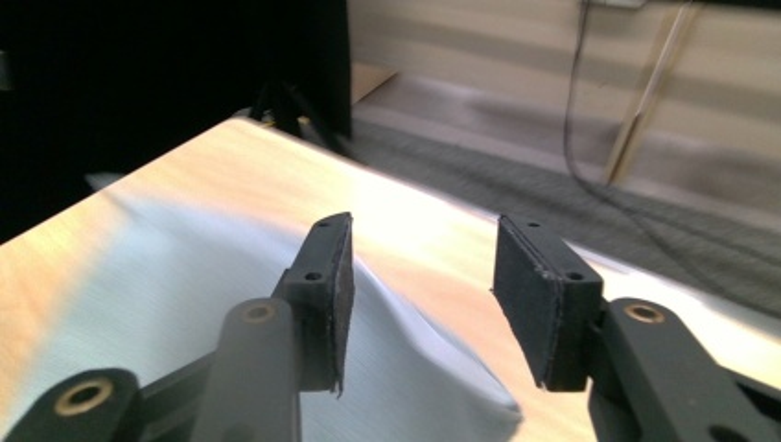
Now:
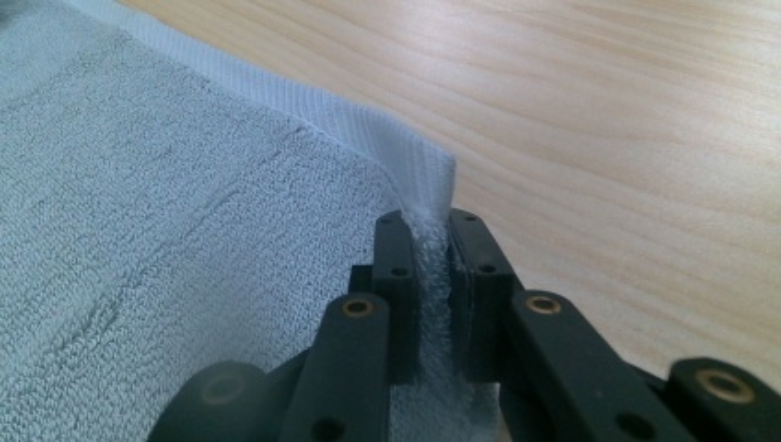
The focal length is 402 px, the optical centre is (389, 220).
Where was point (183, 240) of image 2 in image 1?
out of view
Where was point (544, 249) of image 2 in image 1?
out of view
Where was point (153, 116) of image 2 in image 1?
out of view
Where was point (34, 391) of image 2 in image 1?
out of view
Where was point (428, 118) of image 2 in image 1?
out of view
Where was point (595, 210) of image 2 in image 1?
out of view
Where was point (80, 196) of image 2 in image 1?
out of view
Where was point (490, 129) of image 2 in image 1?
out of view
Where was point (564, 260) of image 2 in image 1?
out of view
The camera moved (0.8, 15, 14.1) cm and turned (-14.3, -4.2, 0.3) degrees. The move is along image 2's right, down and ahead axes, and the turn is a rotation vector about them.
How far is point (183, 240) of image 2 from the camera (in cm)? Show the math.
Same point in image 1: out of view, so can't triangulate
Depth by eye ≈ 11.1 cm
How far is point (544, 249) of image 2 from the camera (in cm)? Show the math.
Same point in image 1: out of view, so can't triangulate
Depth by eye ≈ 11.5 cm
